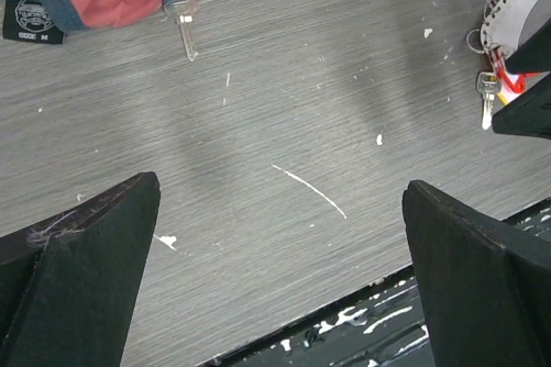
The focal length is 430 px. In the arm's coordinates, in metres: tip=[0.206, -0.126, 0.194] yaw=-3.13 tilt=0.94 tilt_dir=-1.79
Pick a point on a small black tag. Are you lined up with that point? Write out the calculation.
Small black tag: pixel (28, 22)
Going straight down, the gripper lands at: (211, 160)
Error right in the image ≈ -0.124 m
Error up in the image ≈ 0.092 m
Image right, in the arm's axes = (cos(yaw), sin(yaw)) = (cos(-3.13), sin(-3.13)) = (-1.000, -0.012)
Image up, in the arm's axes = (-sin(yaw), cos(yaw)) = (0.012, -1.000)
Move = error right × image right + error up × image up = -0.124 × (-1.000, -0.012) + 0.092 × (0.012, -1.000) = (0.125, -0.091) m
New position = tip + move = (0.206, -0.126) + (0.125, -0.091) = (0.331, -0.217) m
Distance to move = √(0.125² + (-0.091)²) = 0.155 m
Lined up (within 0.02 m)? 0.155 ≥ 0.02, so no
